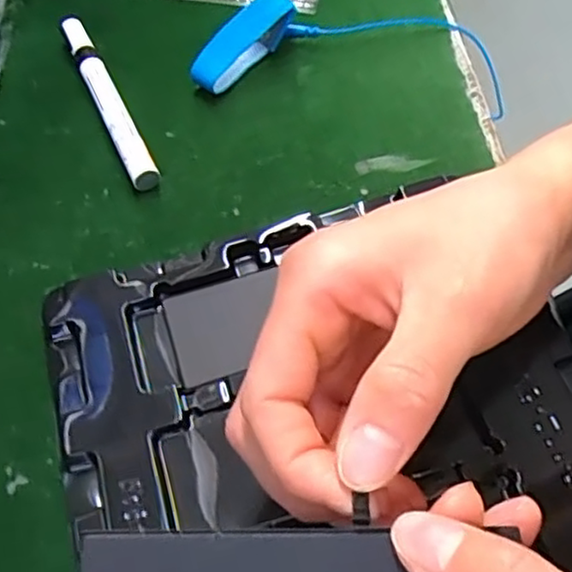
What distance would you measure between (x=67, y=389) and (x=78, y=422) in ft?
0.067

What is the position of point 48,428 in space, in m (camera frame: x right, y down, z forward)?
(-0.106, 0.063, 0.303)

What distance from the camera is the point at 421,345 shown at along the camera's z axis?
184mm

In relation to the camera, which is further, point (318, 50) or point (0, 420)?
point (318, 50)

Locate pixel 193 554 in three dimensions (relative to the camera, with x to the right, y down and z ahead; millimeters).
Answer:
(-22, 63, 165)

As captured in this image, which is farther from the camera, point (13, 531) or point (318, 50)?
point (318, 50)

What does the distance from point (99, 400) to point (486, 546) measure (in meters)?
0.179

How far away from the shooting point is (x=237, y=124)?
0.387 metres

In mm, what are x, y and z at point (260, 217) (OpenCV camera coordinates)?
(-13, -36, 353)

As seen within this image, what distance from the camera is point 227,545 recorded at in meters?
0.167

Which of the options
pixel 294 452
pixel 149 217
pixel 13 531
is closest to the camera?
pixel 294 452

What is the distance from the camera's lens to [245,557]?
0.167 meters

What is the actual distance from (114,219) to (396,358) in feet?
0.708

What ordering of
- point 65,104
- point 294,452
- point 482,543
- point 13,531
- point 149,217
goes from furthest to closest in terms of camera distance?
point 65,104 > point 149,217 > point 13,531 > point 294,452 > point 482,543

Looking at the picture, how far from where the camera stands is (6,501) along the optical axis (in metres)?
0.284

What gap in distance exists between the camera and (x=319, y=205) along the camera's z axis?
1.177ft

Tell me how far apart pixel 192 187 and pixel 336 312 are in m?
0.190

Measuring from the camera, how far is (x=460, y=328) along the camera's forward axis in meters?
0.187

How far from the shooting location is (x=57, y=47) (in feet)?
1.363

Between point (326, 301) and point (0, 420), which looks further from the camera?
point (0, 420)

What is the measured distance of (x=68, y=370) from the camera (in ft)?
0.991

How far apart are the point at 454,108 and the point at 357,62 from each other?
67 millimetres

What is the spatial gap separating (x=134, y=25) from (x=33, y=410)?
25.5 cm
